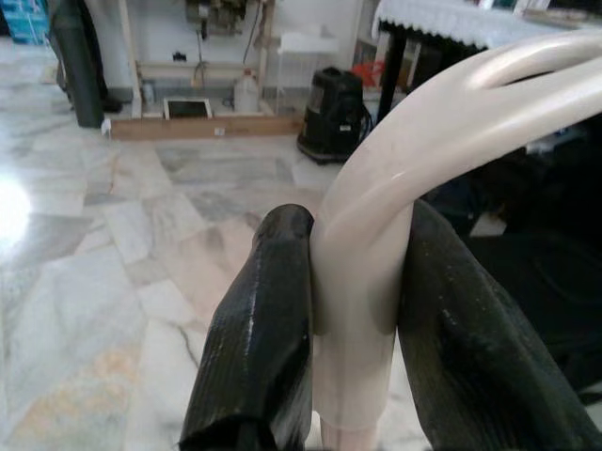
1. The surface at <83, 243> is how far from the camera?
119.2 cm
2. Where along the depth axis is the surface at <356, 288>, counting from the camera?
7.2 cm
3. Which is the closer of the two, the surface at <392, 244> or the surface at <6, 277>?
the surface at <392, 244>
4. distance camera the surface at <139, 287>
106.8 cm
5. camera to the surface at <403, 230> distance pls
6.8 cm
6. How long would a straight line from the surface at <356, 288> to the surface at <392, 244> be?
1.1 cm
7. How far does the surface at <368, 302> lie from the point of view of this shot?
7.4 cm
